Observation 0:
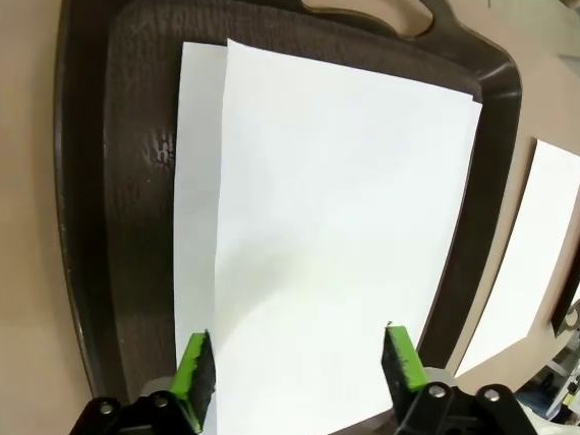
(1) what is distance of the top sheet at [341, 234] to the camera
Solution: Relative to the camera, the top sheet at [341, 234] sits at a depth of 21.8cm.
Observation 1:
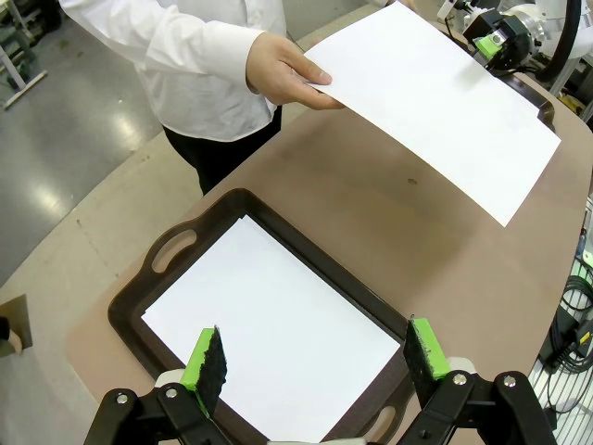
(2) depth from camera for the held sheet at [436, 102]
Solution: From where the picture was taken, the held sheet at [436, 102] is about 34.8cm away.
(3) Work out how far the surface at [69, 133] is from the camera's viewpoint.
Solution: The photo places the surface at [69, 133] at a depth of 166.2cm.
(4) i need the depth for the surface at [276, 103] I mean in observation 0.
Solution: The depth of the surface at [276, 103] is 17.1cm.
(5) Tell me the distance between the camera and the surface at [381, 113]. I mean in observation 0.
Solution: The surface at [381, 113] has a depth from the camera of 20.2cm.
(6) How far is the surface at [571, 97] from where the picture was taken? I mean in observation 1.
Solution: The surface at [571, 97] appears at a camera distance of 167.4cm.
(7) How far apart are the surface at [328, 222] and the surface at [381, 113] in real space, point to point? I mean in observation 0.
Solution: The distance of the surface at [328, 222] from the surface at [381, 113] is about 7.0cm.
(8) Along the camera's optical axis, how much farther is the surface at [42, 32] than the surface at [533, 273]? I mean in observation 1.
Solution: The depth gap between the surface at [533, 273] and the farther surface at [42, 32] is 170.3cm.
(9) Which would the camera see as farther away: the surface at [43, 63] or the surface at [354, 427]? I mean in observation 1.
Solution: Of the surface at [43, 63] and the surface at [354, 427], the camera is farther from the surface at [43, 63].
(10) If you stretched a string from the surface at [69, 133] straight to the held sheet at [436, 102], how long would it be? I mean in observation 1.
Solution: The segment joining the surface at [69, 133] and the held sheet at [436, 102] has a length of 205.7cm.
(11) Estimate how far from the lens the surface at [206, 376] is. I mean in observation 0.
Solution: The surface at [206, 376] lies at roughly 12.3cm from the camera.
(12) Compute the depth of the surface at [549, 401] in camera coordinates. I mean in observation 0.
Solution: The distance from the camera to the surface at [549, 401] comes out to 183.4cm.
